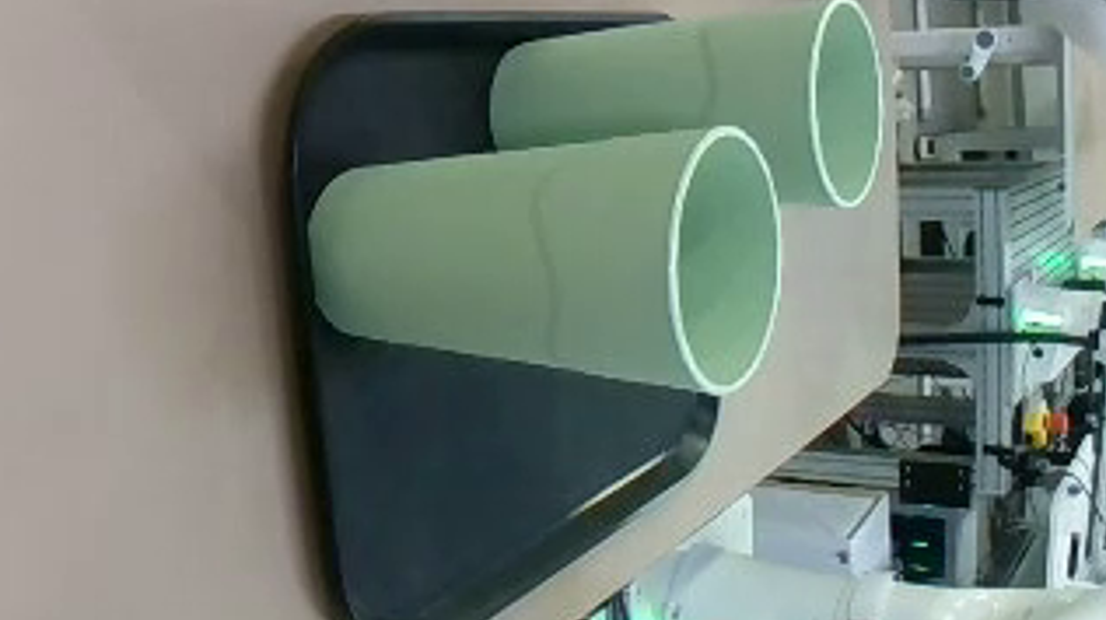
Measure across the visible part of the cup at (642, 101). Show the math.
Real size ≈ 17.1 cm
Opposite edges: (491, 101), (883, 101)
Apparent size = 883 - 491 = 392 px
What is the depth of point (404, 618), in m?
0.52
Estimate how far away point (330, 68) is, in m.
0.46
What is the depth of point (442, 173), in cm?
43.9
